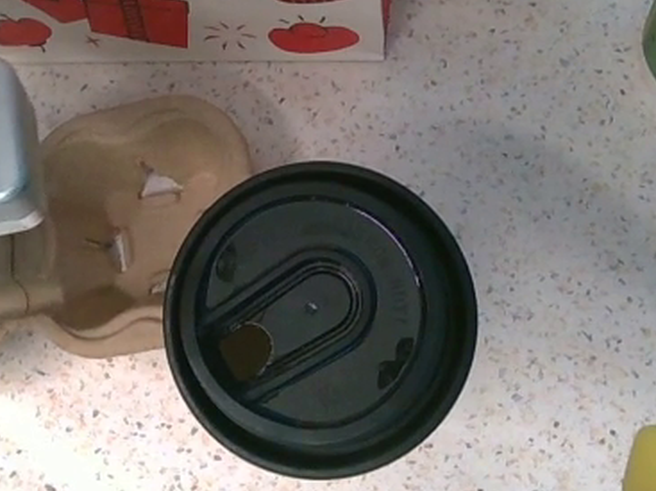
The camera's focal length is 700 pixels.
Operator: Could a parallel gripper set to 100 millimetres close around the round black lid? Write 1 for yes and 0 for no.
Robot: 1
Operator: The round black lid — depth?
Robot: 188 millimetres
